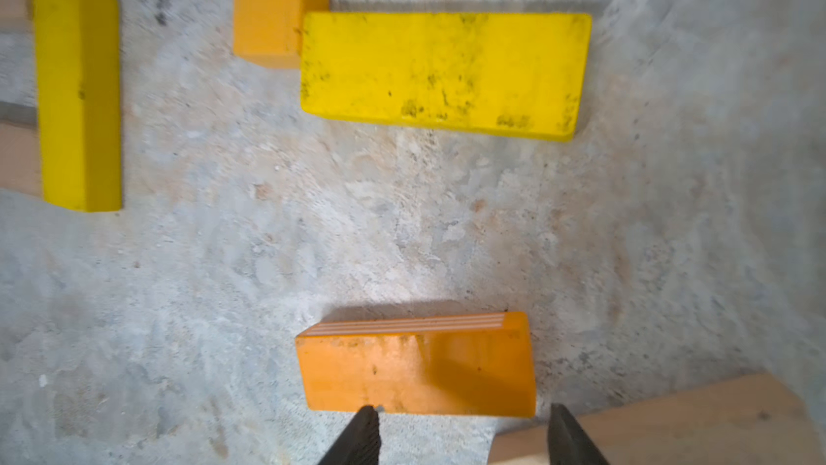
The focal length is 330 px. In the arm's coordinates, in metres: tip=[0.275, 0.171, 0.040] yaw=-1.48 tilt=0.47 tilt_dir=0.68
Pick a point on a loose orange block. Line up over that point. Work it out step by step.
Loose orange block: at (416, 362)
Where the gripper would land: (472, 391)
Error right in the picture ~ -0.019 m
Error up in the picture ~ 0.008 m
Picture right, in the arm's axes = (cos(yaw), sin(yaw)) = (cos(-1.48), sin(-1.48)) = (0.091, -0.996)
Picture up, in the arm's axes = (-sin(yaw), cos(yaw)) = (0.996, 0.091)
Move = error right * picture right + error up * picture up = -0.019 * (0.091, -0.996) + 0.008 * (0.996, 0.091) = (0.006, 0.020) m
New position = tip + move = (0.275, 0.171) + (0.006, 0.020) = (0.281, 0.191) m
Length of the move = sqrt(0.006**2 + 0.020**2) = 0.021 m
Lined up before the move (within 0.02 m)? 0.021 >= 0.02, so no
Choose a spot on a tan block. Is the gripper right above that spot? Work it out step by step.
Tan block: at (665, 445)
Where the gripper would land: (472, 391)
Error right in the picture ~ 0.059 m
Error up in the picture ~ -0.009 m
Picture right, in the arm's axes = (cos(yaw), sin(yaw)) = (cos(-1.48), sin(-1.48)) = (0.091, -0.996)
Picture up, in the arm's axes = (-sin(yaw), cos(yaw)) = (0.996, 0.091)
Move = error right * picture right + error up * picture up = 0.059 * (0.091, -0.996) + (-0.009) * (0.996, 0.091) = (-0.004, -0.060) m
New position = tip + move = (0.275, 0.171) + (-0.004, -0.060) = (0.271, 0.111) m
Length of the move = sqrt((-0.004)**2 + (-0.060)**2) = 0.060 m
Lined up (within 0.02 m)? 0.060 >= 0.02, so no
